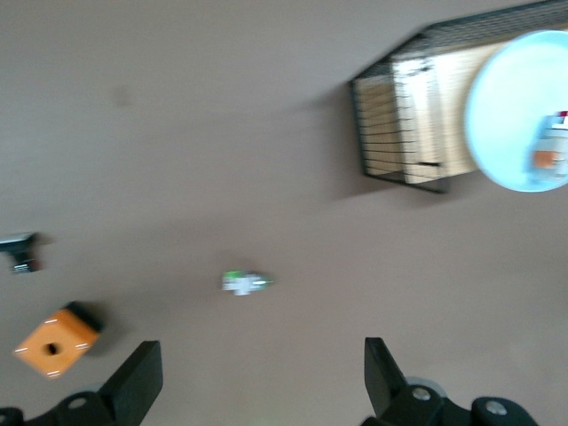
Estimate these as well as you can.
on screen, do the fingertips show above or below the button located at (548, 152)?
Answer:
below
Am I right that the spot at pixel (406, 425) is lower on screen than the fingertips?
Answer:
yep
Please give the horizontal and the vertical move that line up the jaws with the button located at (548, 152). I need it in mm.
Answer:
325 to the right / 118 up
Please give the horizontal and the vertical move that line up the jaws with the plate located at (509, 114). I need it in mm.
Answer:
279 to the right / 163 up
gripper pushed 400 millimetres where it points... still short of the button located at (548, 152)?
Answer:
nope
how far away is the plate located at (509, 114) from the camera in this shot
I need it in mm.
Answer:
412
